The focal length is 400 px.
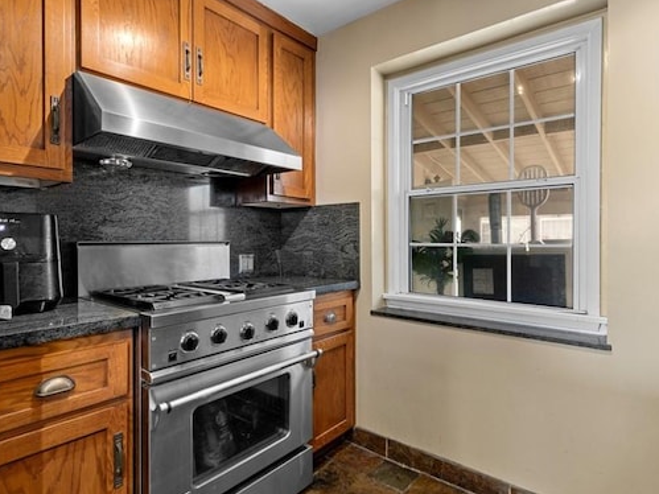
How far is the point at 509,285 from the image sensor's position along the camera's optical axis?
1.93 m

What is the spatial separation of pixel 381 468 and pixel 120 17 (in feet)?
7.77

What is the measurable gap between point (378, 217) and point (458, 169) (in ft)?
1.65

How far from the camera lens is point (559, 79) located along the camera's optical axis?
5.92 feet

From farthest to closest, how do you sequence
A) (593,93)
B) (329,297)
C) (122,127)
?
(329,297) → (593,93) → (122,127)

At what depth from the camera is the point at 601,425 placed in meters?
1.55

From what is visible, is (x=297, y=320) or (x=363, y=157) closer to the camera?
(x=297, y=320)

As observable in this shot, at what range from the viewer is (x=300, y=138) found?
2381 mm

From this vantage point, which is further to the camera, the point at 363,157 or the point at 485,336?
the point at 363,157

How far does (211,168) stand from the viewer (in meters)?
1.93

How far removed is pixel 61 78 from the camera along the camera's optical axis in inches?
55.2

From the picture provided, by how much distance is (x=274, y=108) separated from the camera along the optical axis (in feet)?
7.23

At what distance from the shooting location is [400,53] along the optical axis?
2111 millimetres

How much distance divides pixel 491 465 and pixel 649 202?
1278 millimetres

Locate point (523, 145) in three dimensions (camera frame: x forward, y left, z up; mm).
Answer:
(1900, -917, 478)

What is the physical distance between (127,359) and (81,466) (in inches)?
12.9

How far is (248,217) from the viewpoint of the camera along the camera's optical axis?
8.22 feet

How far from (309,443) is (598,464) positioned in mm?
1212

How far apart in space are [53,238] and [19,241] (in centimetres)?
11

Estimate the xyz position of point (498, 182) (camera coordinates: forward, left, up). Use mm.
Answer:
(1939, -816, 309)

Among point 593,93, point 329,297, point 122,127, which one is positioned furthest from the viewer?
point 329,297

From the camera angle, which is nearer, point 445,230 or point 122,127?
point 122,127

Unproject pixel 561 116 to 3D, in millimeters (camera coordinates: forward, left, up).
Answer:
(1786, -1031, 577)
